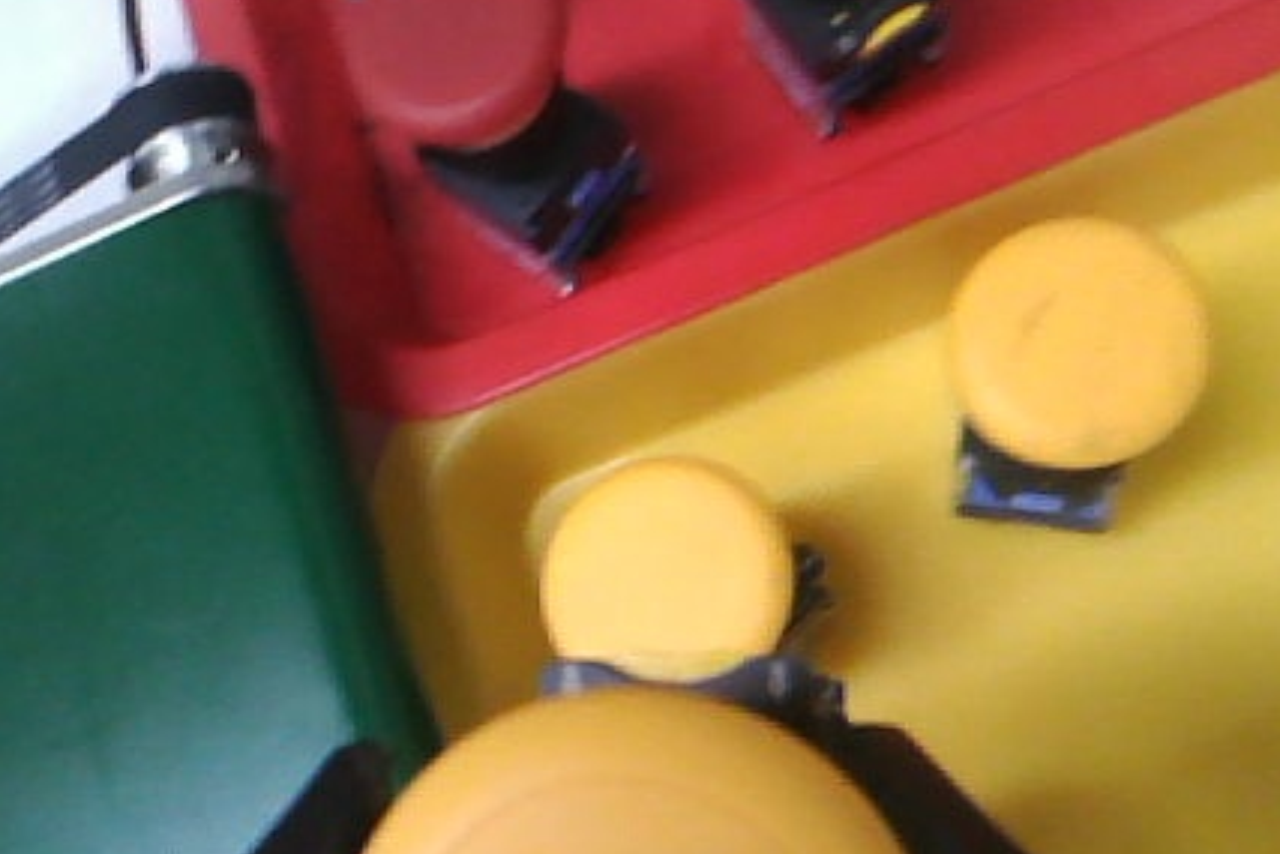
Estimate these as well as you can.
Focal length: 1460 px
Is the yellow button located at <1077, 325> closer to the left or right edge of the photo?
[A] left
[B] right

B

If I add a logo on one half, which half keeps it off the part of the yellow tray located at <1269, 714>, right or left?
[A] left
[B] right

A

